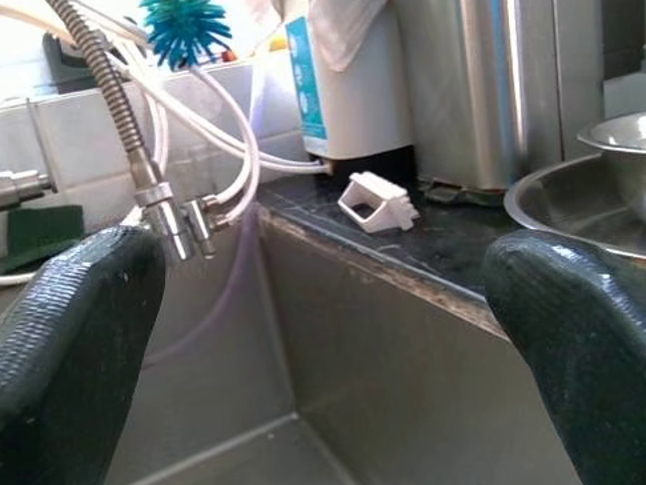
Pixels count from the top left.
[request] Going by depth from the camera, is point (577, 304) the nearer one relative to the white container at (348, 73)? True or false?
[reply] True
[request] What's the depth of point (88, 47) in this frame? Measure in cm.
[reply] 31.9 cm
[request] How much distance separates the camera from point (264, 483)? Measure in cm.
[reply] 45.8 cm
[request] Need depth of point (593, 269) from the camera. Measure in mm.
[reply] 76 mm
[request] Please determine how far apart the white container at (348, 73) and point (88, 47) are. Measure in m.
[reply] 0.189 m
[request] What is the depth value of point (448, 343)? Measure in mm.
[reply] 259 mm
